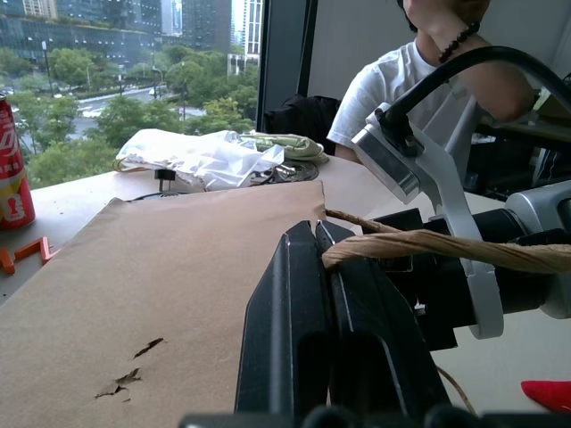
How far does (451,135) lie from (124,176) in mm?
737

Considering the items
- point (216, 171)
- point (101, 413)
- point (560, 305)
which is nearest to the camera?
point (101, 413)

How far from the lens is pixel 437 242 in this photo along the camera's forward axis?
2.88 inches

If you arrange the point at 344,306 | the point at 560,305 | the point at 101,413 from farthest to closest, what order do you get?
the point at 560,305 > the point at 101,413 > the point at 344,306

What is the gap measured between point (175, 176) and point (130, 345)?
0.434 metres

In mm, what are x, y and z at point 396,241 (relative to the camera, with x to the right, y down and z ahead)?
(23, 5, 74)

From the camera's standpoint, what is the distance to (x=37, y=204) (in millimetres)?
469

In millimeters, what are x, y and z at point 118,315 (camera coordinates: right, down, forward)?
(-73, 43, 152)

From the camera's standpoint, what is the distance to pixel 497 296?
13.2 centimetres

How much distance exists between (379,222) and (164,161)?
1.533ft

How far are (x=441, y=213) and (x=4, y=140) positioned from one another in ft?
1.449

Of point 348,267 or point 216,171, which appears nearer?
point 348,267

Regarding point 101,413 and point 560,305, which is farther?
point 560,305

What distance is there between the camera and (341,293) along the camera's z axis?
0.064 m

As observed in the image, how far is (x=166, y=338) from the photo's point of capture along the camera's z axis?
0.130 metres

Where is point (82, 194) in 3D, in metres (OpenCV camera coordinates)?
(-0.293, -0.031, 0.504)

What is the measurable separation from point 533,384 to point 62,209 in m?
0.532

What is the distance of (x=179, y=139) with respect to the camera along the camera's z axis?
606 mm

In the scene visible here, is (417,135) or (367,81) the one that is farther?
(367,81)

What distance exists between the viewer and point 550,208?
0.151 meters

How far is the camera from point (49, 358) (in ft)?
0.443

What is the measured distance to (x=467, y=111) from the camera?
84.0 cm

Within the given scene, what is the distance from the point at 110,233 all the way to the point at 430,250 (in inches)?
7.81
